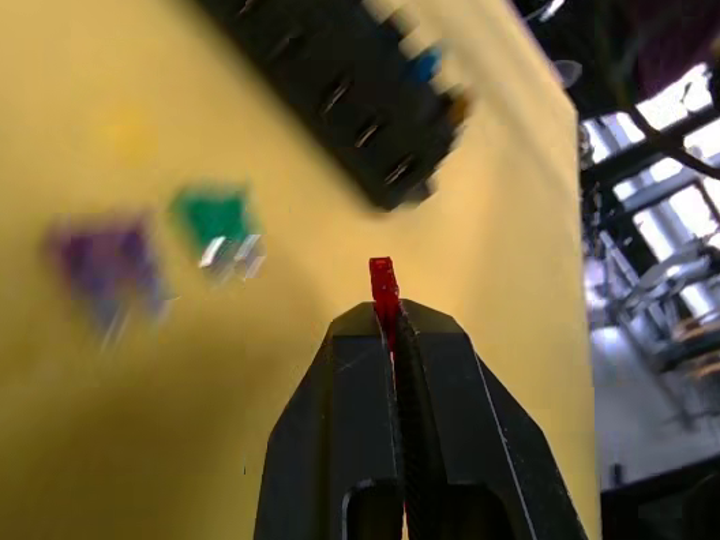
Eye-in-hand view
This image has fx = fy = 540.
d(the spot at pixel x=411, y=81, the red fuse at pixel x=383, y=281) = 84 mm
Euclidean distance the spot at pixel x=464, y=291 to the spot at pixel x=112, y=237 = 127 mm
the spot at pixel x=426, y=220 rearward offset from the red fuse at pixel x=383, y=281 = 95 mm
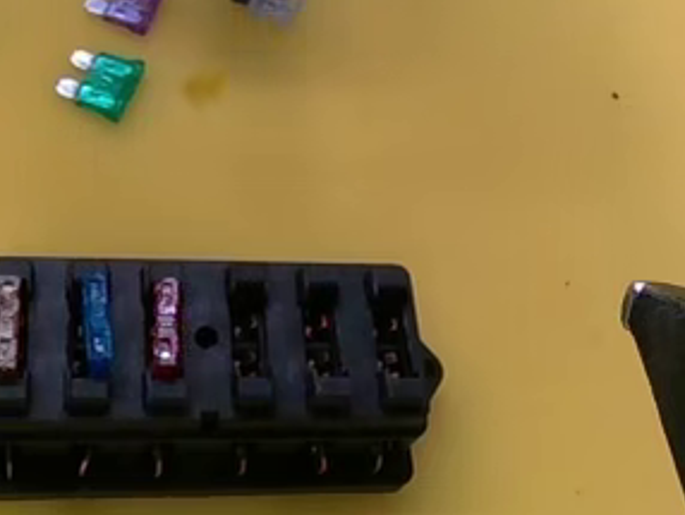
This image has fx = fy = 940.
d(the spot at pixel x=209, y=255, the spot at pixel x=87, y=355) = 55 mm
Euclidean distance the spot at pixel x=46, y=173 to the red fuse at pixel x=166, y=326 = 65 mm
the spot at pixel x=209, y=255 rearward offset from the red fuse at pixel x=166, y=326 = 45 mm
